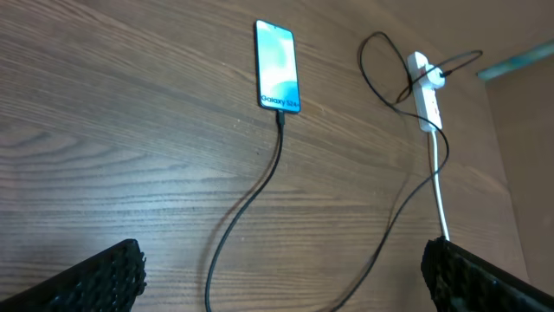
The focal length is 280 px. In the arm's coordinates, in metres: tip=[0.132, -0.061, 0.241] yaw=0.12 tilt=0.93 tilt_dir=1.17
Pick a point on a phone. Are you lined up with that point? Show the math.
Phone: pixel (275, 57)
Spot straight below the gripper: (142, 248)
Error right in the image ~ 0.156 m
Error up in the image ~ 0.299 m
Image right, in the arm's axes = (cos(yaw), sin(yaw)) = (cos(0.12), sin(0.12)) = (0.993, 0.120)
Image up, in the arm's axes = (-sin(yaw), cos(yaw)) = (-0.120, 0.993)
Move = error right * image right + error up * image up = 0.156 * (0.993, 0.120) + 0.299 * (-0.120, 0.993) = (0.119, 0.316) m
Target = tip + move = (0.132, -0.061) + (0.119, 0.316) = (0.251, 0.255) m
Length of the move = sqrt(0.119**2 + 0.316**2) = 0.338 m
Lined up (within 0.02 m)? 0.338 >= 0.02, so no
